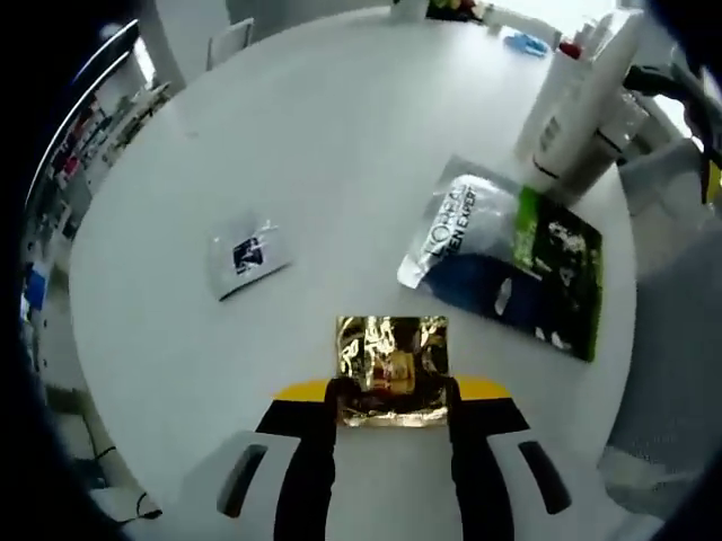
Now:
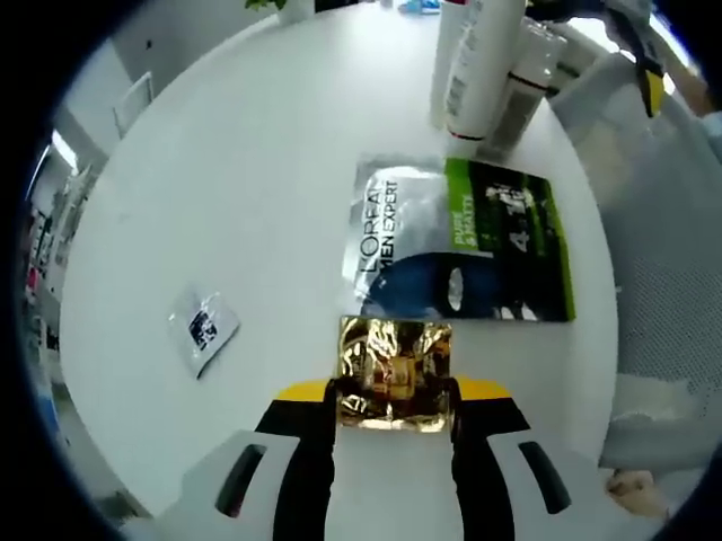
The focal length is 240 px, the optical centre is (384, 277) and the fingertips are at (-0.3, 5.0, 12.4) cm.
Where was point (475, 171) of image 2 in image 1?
[544, 205]
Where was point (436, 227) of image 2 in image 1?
[501, 237]
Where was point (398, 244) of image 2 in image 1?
[466, 240]
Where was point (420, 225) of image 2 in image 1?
[488, 232]
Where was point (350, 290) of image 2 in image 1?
[412, 265]
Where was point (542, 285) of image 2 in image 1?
[574, 321]
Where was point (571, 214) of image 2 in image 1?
[612, 272]
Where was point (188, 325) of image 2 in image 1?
[234, 246]
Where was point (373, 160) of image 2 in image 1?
[461, 164]
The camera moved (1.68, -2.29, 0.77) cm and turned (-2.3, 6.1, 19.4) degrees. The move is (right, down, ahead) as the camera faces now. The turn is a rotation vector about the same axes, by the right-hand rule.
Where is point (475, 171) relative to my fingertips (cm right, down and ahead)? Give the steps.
Same point in image 1: (544, 205)
Lens distortion: too large to triangulate
Depth by eye ≈ 15.4 cm
Right of the camera ≈ 6.7 cm
Down from the camera ≈ -7.8 cm
Offset = (right, down, depth) − fingertips = (6.7, -7.8, 15.4) − (-0.3, 5.0, 12.4) = (7.0, -12.8, 3.0) cm
Between the fingers? no
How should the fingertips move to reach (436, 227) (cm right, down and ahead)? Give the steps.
Same point in image 1: (501, 237)
Lens distortion: too large to triangulate
Depth by eye ≈ 14.2 cm
Right of the camera ≈ 3.2 cm
Down from the camera ≈ -3.1 cm
Offset = (right, down, depth) − fingertips = (3.2, -3.1, 14.2) − (-0.3, 5.0, 12.4) = (3.5, -8.1, 1.8) cm
Between the fingers? no
